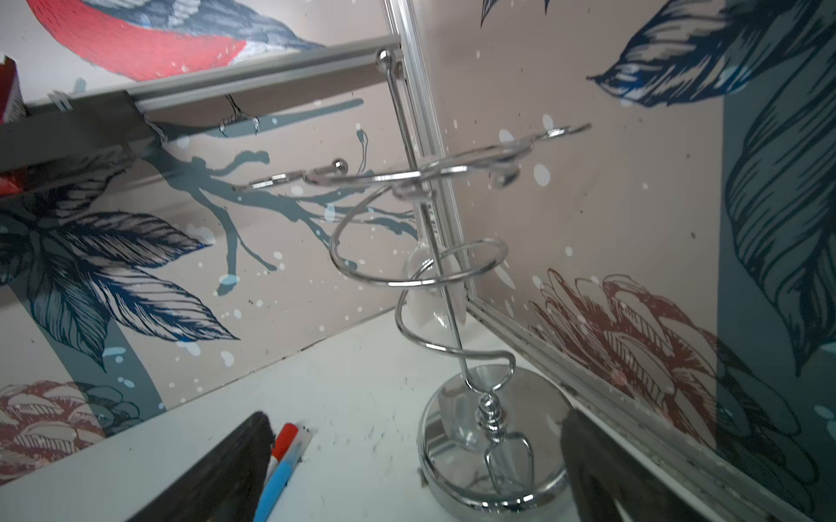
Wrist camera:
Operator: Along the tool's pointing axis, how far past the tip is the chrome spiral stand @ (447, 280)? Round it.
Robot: Approx. 3 in.
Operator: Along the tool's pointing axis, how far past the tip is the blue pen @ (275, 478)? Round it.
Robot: Approx. 4 in.
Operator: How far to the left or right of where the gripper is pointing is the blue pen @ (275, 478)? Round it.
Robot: Left 5 in.
